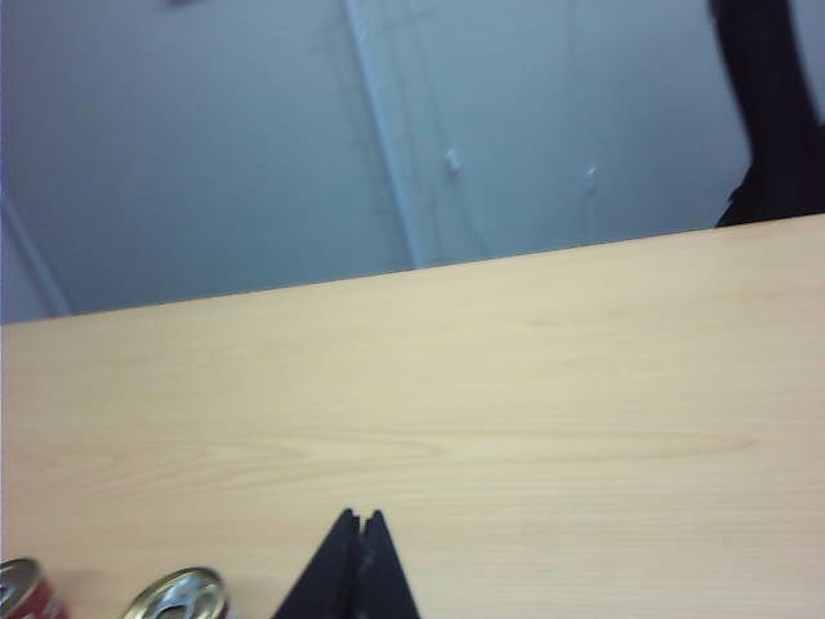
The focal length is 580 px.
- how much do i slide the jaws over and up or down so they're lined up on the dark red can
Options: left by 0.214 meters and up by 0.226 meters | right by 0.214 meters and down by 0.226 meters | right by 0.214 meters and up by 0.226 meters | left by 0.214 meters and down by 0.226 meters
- left by 0.214 meters and down by 0.226 meters
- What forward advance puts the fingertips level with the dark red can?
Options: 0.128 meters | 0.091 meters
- 0.128 meters
